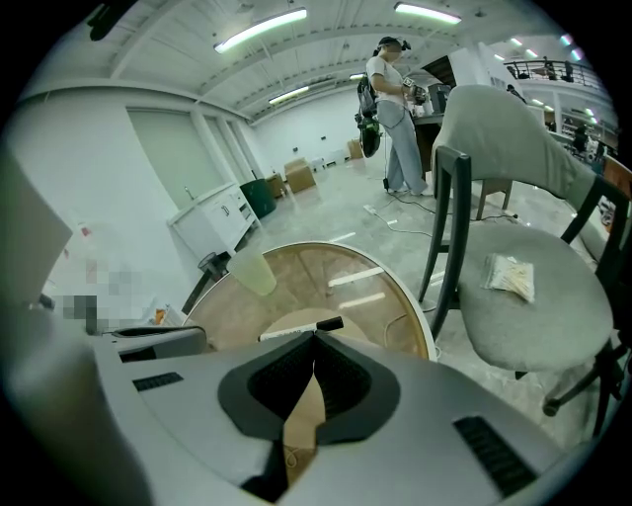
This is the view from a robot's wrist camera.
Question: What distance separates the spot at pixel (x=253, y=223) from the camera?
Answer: 222.6 cm

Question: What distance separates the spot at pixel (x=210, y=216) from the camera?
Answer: 126.4 cm

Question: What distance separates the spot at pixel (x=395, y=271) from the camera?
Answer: 77.9 cm

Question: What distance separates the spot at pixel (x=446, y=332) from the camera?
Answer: 45.4 cm

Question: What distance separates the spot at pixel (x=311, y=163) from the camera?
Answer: 461.9 cm

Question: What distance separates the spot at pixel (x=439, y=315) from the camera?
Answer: 23.1 cm

